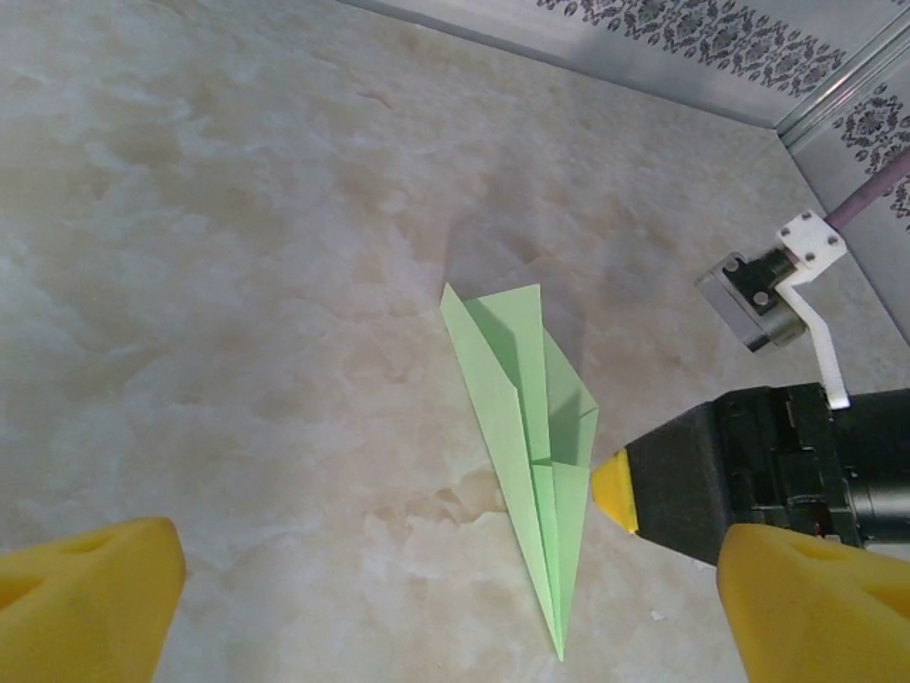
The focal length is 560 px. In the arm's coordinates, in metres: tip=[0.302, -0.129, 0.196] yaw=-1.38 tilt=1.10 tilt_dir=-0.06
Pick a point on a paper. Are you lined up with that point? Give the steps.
Paper: at (535, 409)
Where the gripper would land if lowered straight down: (258, 645)
Error right in the image ≈ 0.117 m
Error up in the image ≈ 0.115 m
Image right, in the arm's axes = (cos(yaw), sin(yaw)) = (cos(-1.38), sin(-1.38)) = (0.190, -0.982)
Image up, in the arm's axes = (-sin(yaw), cos(yaw)) = (0.982, 0.190)
Move = error right × image right + error up × image up = 0.117 × (0.190, -0.982) + 0.115 × (0.982, 0.190) = (0.135, -0.093) m
Goal = tip + move = (0.302, -0.129) + (0.135, -0.093) = (0.437, -0.222) m
Distance to move = √(0.135² + (-0.093)²) = 0.164 m
Lined up (within 0.02 m)? 0.164 ≥ 0.02, so no
